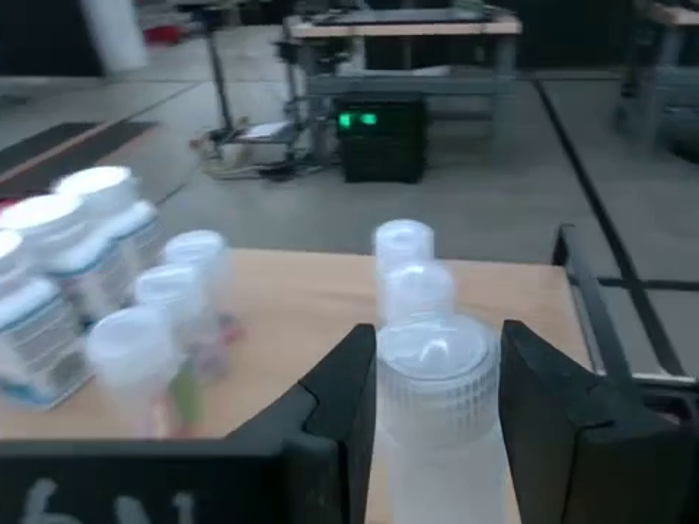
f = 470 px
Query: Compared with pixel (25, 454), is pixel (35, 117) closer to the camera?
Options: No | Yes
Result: No
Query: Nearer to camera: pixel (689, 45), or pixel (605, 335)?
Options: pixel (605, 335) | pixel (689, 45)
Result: pixel (605, 335)
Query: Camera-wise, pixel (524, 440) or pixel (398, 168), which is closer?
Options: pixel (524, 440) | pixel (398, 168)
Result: pixel (524, 440)
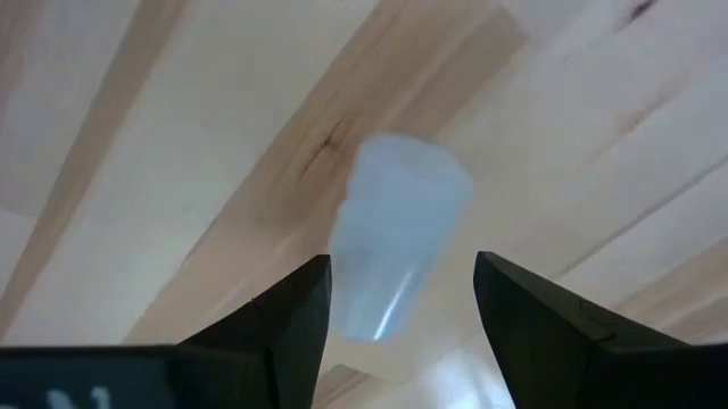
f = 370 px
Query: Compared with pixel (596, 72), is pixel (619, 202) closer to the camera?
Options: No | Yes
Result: No
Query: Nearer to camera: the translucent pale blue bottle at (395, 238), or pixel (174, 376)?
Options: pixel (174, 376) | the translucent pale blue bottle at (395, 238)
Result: pixel (174, 376)
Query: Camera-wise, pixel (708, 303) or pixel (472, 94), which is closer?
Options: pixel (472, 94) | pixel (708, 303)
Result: pixel (472, 94)
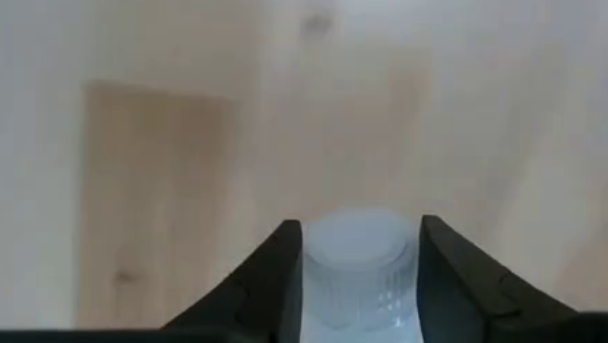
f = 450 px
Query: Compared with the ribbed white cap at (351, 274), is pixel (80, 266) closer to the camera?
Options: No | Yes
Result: No
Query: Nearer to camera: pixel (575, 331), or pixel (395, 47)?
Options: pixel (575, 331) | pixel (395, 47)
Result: pixel (575, 331)
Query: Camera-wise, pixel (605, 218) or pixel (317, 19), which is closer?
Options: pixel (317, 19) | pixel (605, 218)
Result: pixel (317, 19)
